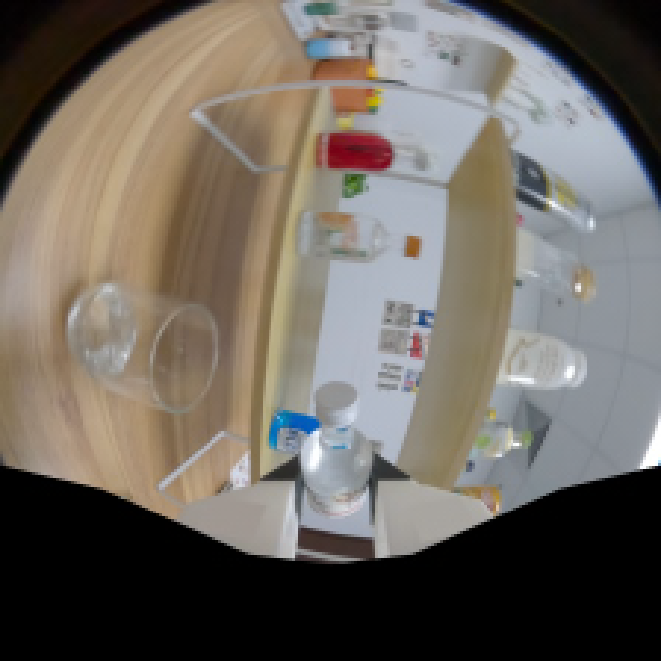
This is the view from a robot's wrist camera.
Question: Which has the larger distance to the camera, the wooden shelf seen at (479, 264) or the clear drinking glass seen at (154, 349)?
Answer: wooden shelf

